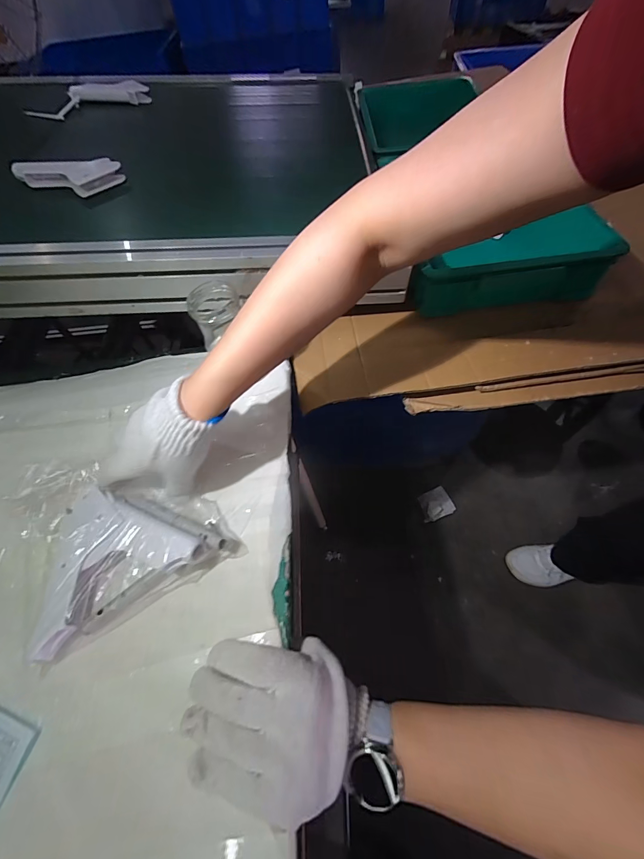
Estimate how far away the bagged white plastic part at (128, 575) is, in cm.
35.4
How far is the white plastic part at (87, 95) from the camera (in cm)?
71.3
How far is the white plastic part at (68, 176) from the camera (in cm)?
53.2
